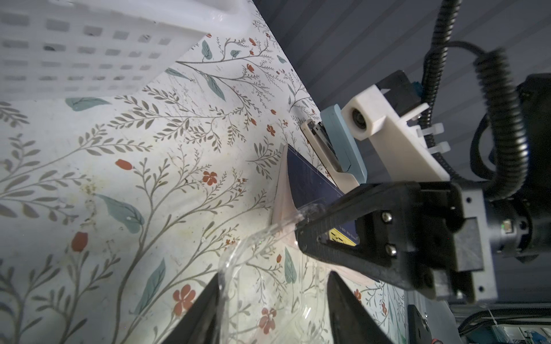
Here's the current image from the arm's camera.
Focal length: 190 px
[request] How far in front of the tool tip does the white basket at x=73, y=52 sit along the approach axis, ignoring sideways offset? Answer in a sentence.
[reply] In the pointing direction, the distance still to close between the jaws and the white basket at x=73, y=52 is 3.9 centimetres.
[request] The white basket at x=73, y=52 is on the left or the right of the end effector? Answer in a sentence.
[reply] To line up with the white basket at x=73, y=52, the gripper must shift left.
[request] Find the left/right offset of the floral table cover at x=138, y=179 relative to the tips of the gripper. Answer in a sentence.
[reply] The TCP must translate sideways to align with the floral table cover at x=138, y=179, by 9.8 centimetres to the left.
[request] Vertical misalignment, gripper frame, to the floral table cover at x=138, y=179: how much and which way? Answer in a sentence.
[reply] The end-effector-frame vertical offset from the gripper line to the floral table cover at x=138, y=179 comes out to 2.1 centimetres up.
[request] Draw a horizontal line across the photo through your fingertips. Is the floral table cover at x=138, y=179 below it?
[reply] No.
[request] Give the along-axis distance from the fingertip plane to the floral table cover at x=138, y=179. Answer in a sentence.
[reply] Ignoring sideways offset, the floral table cover at x=138, y=179 is ahead of the fingertips along the tool axis by 5.9 centimetres.
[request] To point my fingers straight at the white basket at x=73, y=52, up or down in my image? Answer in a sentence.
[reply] In the camera picture, the vertical way to aim at the white basket at x=73, y=52 is up.
